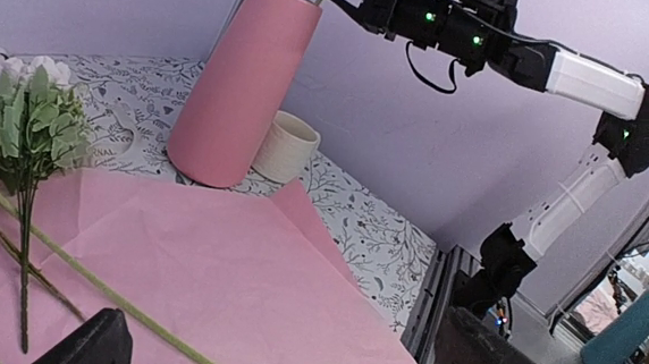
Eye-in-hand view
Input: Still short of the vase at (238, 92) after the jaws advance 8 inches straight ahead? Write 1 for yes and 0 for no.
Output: 1
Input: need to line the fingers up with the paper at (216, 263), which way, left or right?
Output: left
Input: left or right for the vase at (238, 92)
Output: left
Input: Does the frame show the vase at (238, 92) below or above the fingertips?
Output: above
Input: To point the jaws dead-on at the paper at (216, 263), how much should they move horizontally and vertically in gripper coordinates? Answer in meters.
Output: left: 0.072 meters, down: 0.206 meters
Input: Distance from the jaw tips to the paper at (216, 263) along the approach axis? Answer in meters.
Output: 0.240 meters
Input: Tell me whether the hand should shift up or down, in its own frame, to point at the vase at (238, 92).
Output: down
